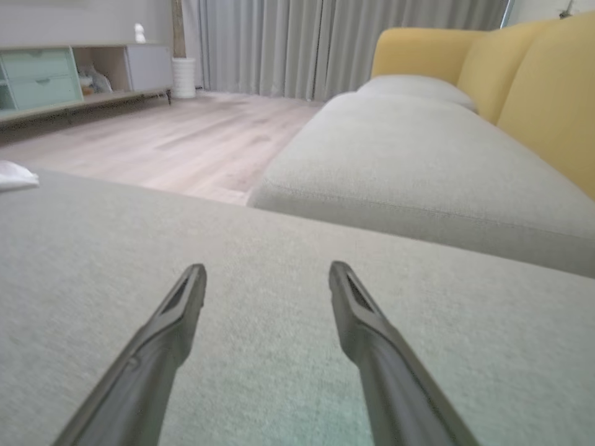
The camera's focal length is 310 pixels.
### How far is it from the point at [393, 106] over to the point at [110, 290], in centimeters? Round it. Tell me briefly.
approx 98 cm

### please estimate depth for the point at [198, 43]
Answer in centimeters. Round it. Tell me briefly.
351 cm, roughly.

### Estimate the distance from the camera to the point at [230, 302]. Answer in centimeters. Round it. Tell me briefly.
The depth is 18 cm.

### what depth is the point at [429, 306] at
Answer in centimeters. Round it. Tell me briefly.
It's roughly 20 cm from the lens.

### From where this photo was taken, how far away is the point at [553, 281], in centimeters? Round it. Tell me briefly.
That's 26 cm.

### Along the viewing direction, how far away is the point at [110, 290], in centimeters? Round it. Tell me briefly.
Approximately 18 cm.

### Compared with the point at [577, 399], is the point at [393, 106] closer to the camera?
No

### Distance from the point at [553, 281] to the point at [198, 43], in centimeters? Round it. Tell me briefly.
I get 410 cm.

